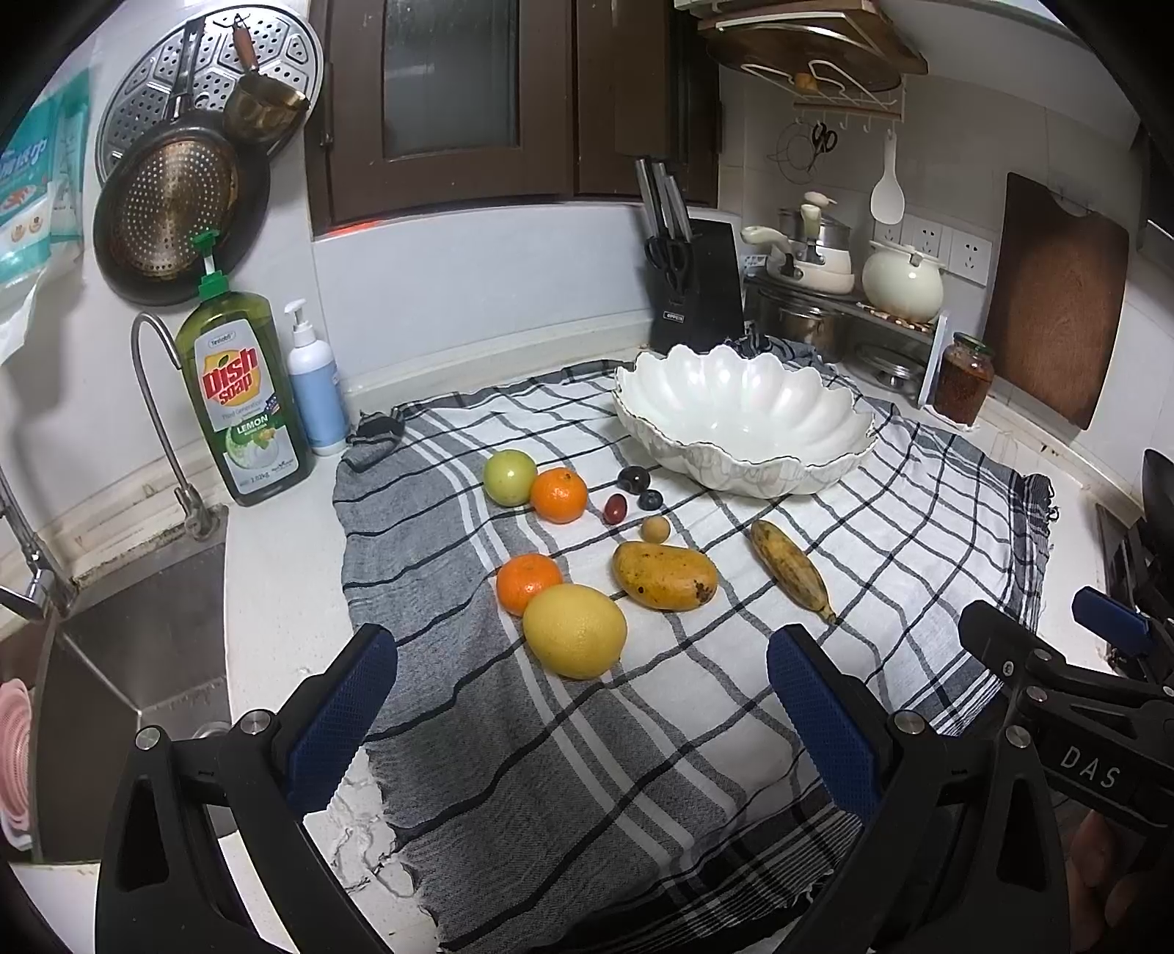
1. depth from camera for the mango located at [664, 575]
29.0 cm.
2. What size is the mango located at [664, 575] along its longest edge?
7.4 cm.
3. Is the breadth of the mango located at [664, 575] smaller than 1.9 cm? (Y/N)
N.
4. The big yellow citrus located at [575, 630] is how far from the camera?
24.0 cm.
